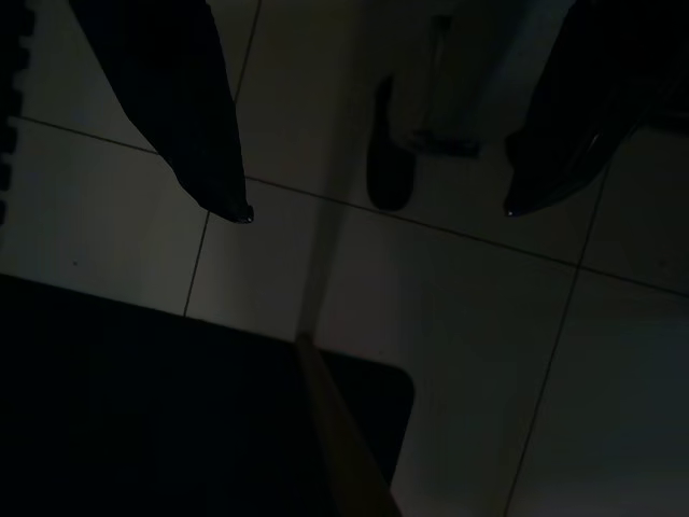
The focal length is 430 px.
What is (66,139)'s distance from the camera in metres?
0.62

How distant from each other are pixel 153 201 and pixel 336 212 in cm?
27.3

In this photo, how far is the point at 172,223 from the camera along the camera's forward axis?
0.64 m

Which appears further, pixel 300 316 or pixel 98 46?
pixel 300 316

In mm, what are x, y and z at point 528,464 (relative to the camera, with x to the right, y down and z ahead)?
(305, 332, 704)

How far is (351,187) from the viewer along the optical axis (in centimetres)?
64.2

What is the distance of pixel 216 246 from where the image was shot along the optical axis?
0.64 metres

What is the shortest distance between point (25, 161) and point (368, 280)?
1.776 feet

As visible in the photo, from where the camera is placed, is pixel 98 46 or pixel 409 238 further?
pixel 409 238

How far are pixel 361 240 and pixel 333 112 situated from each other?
19.2cm

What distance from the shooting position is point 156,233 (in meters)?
0.64

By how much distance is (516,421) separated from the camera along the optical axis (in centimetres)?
69.3

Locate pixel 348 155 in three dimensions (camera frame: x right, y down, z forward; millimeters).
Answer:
(5, -163, 634)

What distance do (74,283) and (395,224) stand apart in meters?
0.50

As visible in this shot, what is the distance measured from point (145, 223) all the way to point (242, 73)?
264mm

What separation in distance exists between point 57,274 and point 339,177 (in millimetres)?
458

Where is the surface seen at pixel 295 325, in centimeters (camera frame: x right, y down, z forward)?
(-7.6, 9.3, 65.9)

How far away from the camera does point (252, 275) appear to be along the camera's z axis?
64.9cm

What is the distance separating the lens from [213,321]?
0.66m

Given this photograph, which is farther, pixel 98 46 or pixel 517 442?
pixel 517 442

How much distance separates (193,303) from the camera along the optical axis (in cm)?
65.5
